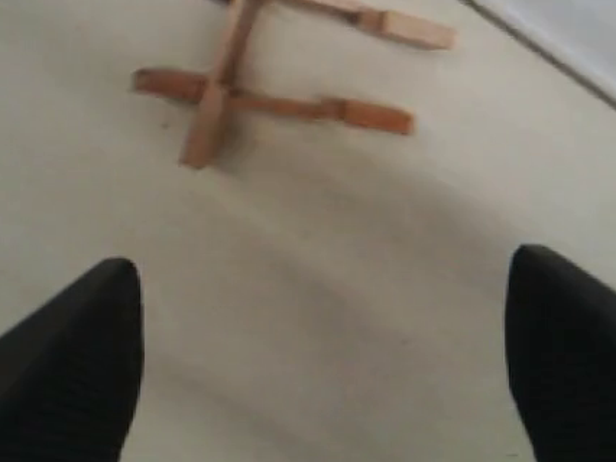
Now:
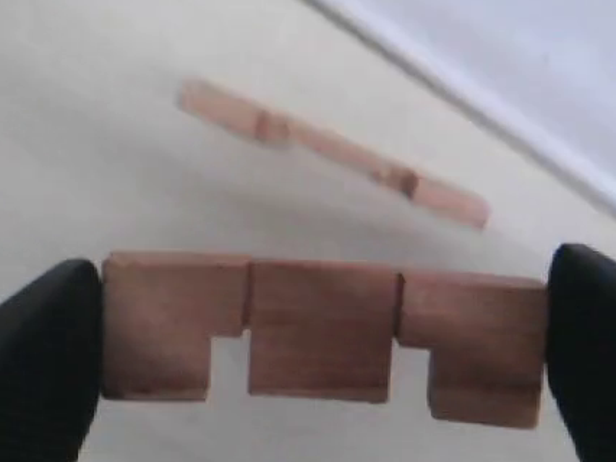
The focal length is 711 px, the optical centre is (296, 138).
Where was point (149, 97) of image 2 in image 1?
out of view
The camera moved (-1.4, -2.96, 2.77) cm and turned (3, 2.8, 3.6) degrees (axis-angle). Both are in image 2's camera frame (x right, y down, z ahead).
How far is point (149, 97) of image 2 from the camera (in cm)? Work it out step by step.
Same point in image 1: out of view, so can't triangulate
Depth by eye ≈ 18.0 cm
